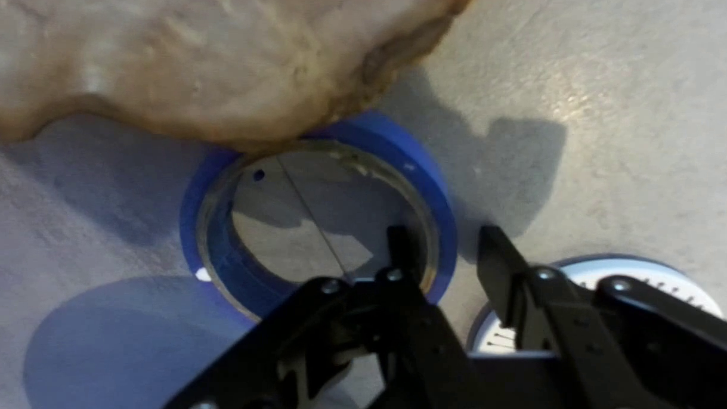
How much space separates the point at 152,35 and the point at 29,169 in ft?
0.33

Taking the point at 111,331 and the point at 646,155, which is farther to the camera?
the point at 111,331

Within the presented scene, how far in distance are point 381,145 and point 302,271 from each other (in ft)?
0.25

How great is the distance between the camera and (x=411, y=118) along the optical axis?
150 millimetres

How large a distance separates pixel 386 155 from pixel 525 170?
5.7 centimetres

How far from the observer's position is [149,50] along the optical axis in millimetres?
109

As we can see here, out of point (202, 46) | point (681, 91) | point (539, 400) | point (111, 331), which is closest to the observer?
point (539, 400)

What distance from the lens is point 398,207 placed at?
0.17 meters

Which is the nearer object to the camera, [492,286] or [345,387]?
[492,286]

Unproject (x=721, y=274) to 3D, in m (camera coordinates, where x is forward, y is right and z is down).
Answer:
(0.170, 0.140, 0.027)

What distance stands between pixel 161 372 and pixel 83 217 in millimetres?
89

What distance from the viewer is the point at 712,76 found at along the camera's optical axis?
0.448 feet

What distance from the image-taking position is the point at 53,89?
109 millimetres

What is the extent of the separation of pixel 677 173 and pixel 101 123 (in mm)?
205

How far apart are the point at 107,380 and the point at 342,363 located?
168mm

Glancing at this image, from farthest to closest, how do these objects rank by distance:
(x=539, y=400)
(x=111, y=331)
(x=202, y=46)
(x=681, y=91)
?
(x=111, y=331), (x=681, y=91), (x=202, y=46), (x=539, y=400)

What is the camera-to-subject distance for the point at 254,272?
0.18m

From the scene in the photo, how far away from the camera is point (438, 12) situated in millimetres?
90

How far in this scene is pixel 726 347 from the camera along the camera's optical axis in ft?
0.31

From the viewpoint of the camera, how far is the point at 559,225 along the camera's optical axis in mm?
165

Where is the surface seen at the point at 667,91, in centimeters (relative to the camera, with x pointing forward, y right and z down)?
(14.0, 9.7, -3.6)

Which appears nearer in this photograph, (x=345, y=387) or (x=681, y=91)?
(x=681, y=91)

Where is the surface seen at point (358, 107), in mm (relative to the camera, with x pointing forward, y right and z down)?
(101, -1, -22)
